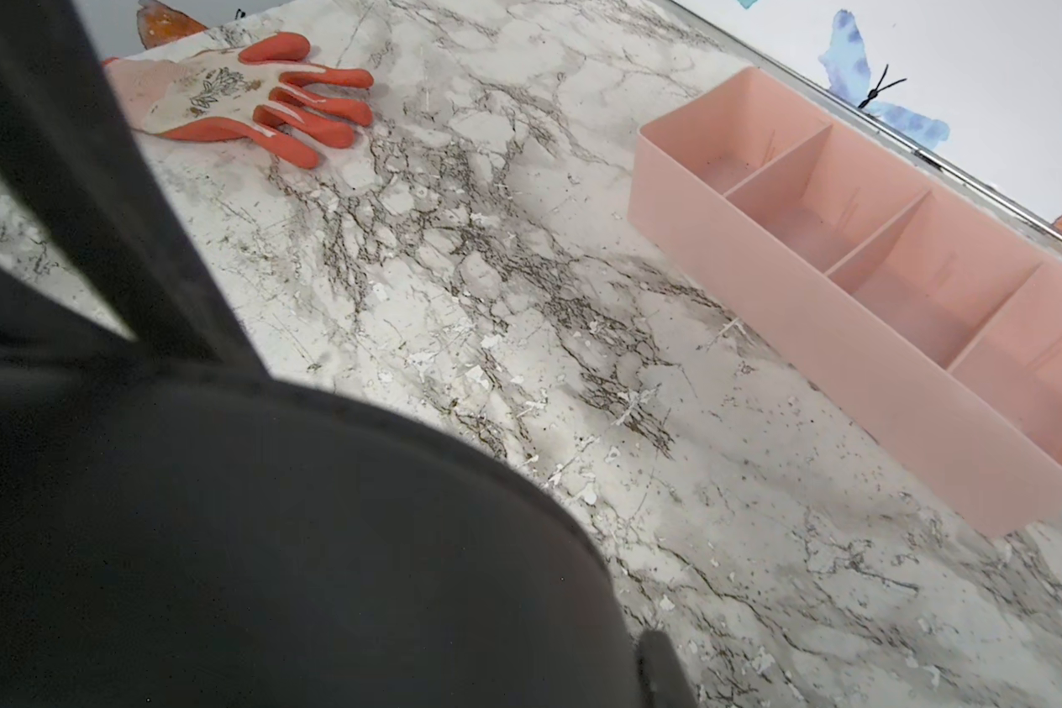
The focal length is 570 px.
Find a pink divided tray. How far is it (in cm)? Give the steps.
Position in the image: (981, 358)
Edge pixels: (820, 387), (948, 189)
Size in pixels = √((948 - 820)² + (387 - 189)²) = 236 px
Real size ≈ 13.8 cm
Depth = focal length · real size / size in pixels = 570 · 13.8 / 236 = 33.3 cm
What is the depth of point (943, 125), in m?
0.473
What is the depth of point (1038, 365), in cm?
34.2
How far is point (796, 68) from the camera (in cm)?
54.3
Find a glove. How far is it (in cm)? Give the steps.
Position in the image: (231, 91)
Edge pixels: (116, 60), (372, 116)
Size in pixels = √((372 - 116)² + (116 - 60)²) = 262 px
Real size ≈ 21.4 cm
Depth = focal length · real size / size in pixels = 570 · 21.4 / 262 = 46.6 cm
